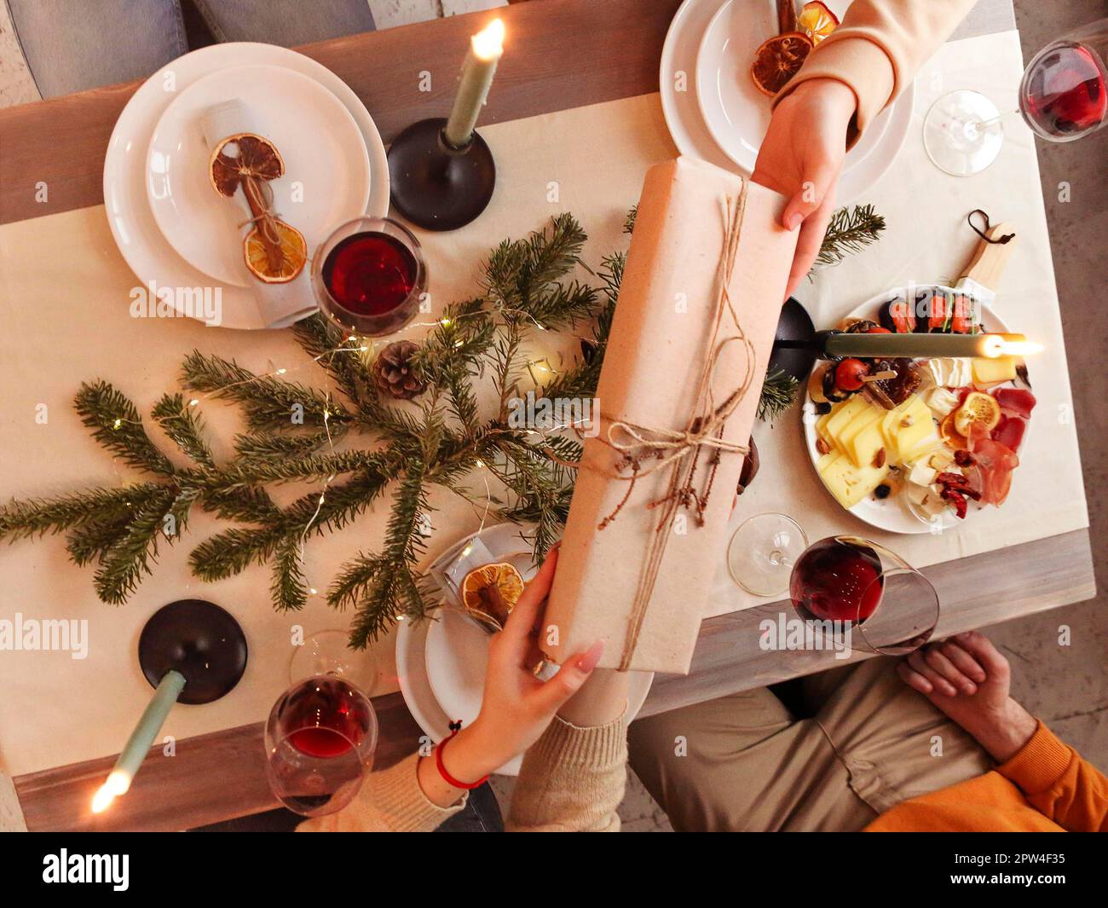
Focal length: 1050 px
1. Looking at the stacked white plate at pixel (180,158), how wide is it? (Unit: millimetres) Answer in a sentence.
Edge to edge, the stacked white plate at pixel (180,158) spans 258 mm.
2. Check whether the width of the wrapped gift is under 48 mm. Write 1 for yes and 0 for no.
0
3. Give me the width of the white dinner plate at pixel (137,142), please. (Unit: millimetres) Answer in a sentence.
The breadth of the white dinner plate at pixel (137,142) is about 251 mm.
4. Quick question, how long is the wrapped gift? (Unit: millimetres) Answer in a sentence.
Measured along its longest side, the wrapped gift is about 382 mm.
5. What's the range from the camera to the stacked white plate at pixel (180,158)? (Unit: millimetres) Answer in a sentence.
In camera coordinates, the stacked white plate at pixel (180,158) has a depth of 964 mm.
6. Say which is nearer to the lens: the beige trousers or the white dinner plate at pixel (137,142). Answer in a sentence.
Of the beige trousers and the white dinner plate at pixel (137,142), nearest the camera position is the white dinner plate.
